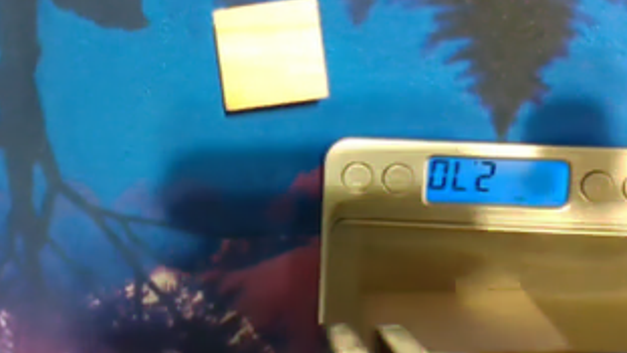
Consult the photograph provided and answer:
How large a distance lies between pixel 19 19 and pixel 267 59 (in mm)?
86

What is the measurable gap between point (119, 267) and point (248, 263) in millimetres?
43

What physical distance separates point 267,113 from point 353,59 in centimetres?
3.3

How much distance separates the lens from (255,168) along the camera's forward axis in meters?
0.30

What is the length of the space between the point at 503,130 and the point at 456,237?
0.124ft

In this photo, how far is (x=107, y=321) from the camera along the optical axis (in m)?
0.30

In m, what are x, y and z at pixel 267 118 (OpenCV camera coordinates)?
(-0.015, -0.019, 0.293)

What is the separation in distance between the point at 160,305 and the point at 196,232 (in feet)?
0.09

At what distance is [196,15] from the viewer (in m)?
0.29

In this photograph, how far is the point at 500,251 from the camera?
0.959 feet

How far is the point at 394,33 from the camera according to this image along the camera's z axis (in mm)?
291

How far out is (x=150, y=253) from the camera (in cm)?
29.9

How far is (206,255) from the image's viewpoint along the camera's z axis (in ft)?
0.98

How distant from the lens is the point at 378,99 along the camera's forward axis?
294 millimetres

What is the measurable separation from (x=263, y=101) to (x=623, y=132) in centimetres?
11.7

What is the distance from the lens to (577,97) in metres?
0.30

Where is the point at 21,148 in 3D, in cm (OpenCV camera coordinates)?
(-9.6, -0.9, 29.1)

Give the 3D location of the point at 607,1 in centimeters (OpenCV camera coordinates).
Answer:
(9.0, -5.4, 29.3)
